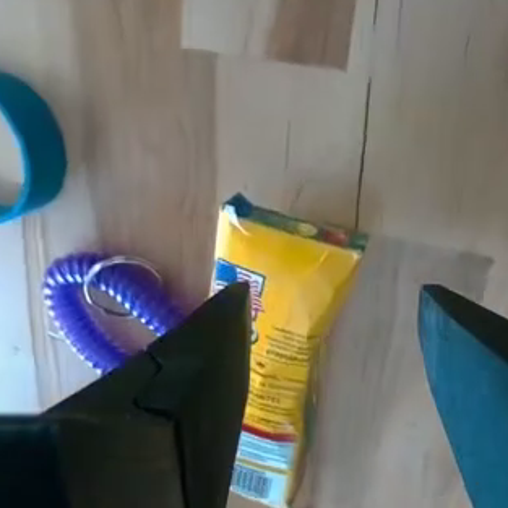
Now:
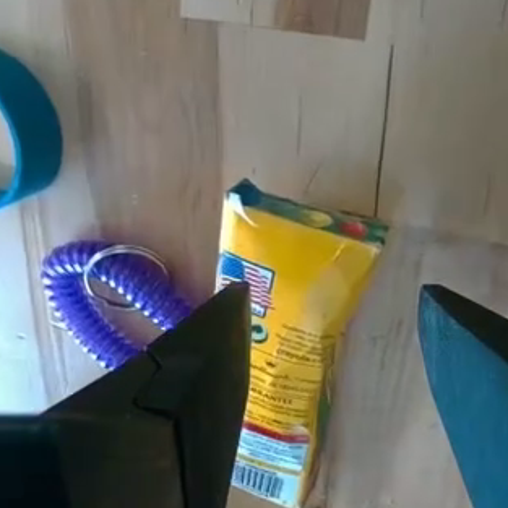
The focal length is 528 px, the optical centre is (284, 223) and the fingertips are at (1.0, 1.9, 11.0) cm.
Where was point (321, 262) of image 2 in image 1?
[307, 268]
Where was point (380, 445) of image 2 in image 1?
[363, 444]
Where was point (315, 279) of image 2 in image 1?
[302, 284]
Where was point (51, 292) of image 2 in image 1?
[50, 302]
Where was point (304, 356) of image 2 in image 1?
[292, 356]
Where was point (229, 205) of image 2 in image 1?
[225, 216]
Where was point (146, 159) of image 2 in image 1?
[146, 177]
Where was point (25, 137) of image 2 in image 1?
[33, 156]
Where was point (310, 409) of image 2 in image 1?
[297, 408]
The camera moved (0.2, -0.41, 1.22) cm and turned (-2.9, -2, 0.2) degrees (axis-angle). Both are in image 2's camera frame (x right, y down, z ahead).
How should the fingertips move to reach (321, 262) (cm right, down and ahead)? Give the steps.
In image 1: (307, 268)
Lens distortion: small
With the camera's turn undone = (307, 268) rotated by (2.9, 2, -0.2) degrees = (326, 241)
Shift in y = 241 − 262 = -21 px
Pixels from centre = 241 − 223 = 18 px
Depth = (focal length × move down − pixels from centre × move ahead) ÷ shift = (528 × (-0.41) − 18 × 1.22) ÷ (-21) = (-216.48 − 21.96) ÷ (-21) = -238.44 ÷ (-21) = 11.4 cm
Right of the camera = (x − centre x) × depth ÷ focal length = (321 − 284) × 11.4 ÷ 528 = 0.8 cm
Down from the camera = (y − centre y) × depth ÷ focal length = (262 − 223) × 11.4 ÷ 528 = 0.8 cm
From the fingertips = (right, down, depth) − fingertips = (0.8, 0.8, 11.4) − (1.0, 1.9, 11.0) = (-0.2, -1.1, 0.4) cm
Is that point where the fingertips would close? maybe
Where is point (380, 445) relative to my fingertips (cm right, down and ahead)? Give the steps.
In image 1: (363, 444)
Lens distortion: small
With the camera's turn undone = (363, 444) rotated by (2.9, 2, -0.2) degrees = (381, 414)
Shift in y = 414 − 445 = -31 px
Pixels from centre = 414 − 223 = 191 px
Depth = (focal length × move down − pixels from centre × move ahead) ÷ shift = (528 × (-0.41) − 191 × 1.22) ÷ (-31) = (-216.48 − 233.02) ÷ (-31) = -449.5 ÷ (-31) = 14.5 cm
Right of the camera = (x − centre x) × depth ÷ focal length = (380 − 284) × 14.5 ÷ 528 = 2.6 cm
Down from the camera = (y − centre y) × depth ÷ focal length = (445 − 223) × 14.5 ÷ 528 = 6.1 cm
From the fingertips = (right, down, depth) − fingertips = (2.6, 6.1, 14.5) − (1.0, 1.9, 11.0) = (1.6, 4.2, 3.5) cm
Is that point where the fingertips would close? no
